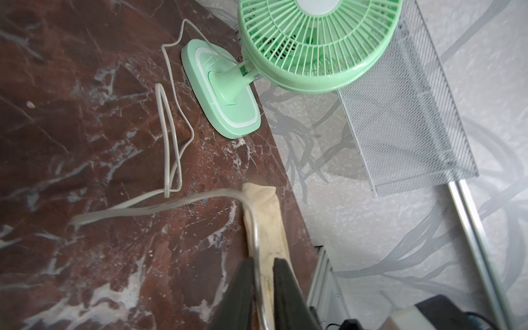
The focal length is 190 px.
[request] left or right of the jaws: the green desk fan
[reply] right
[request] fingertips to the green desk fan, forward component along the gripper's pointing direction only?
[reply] roughly 21.9 cm
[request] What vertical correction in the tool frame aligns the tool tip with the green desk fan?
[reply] up: 11.0 cm
